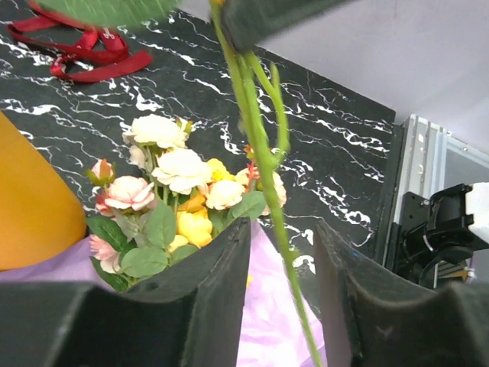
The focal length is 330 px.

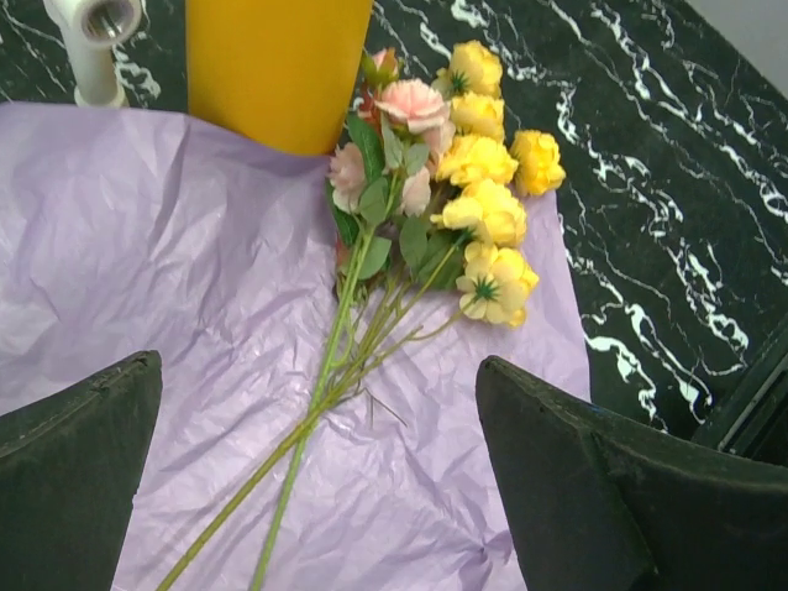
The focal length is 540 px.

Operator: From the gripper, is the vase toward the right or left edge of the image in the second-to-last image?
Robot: left
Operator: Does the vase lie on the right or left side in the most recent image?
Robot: left
